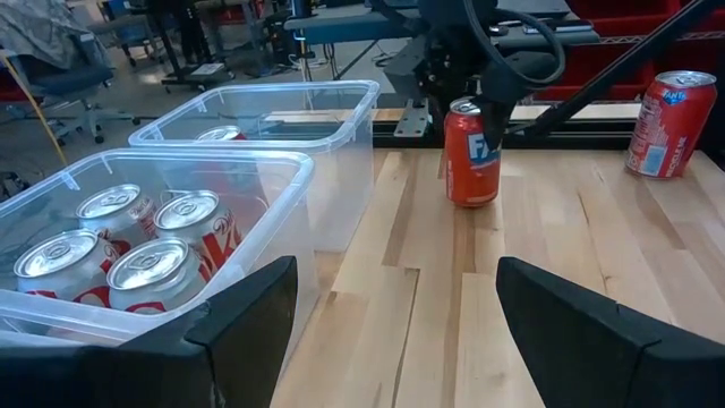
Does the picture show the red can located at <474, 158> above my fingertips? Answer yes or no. yes
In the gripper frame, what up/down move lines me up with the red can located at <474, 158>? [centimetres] down: 3.3 centimetres
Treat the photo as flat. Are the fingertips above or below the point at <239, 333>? above
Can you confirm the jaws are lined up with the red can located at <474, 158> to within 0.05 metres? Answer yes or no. no
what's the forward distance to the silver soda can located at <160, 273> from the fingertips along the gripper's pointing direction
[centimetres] 12.1 centimetres
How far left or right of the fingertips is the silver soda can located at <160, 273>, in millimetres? left: 150 millimetres
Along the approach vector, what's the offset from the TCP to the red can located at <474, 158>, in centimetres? 31.1 centimetres
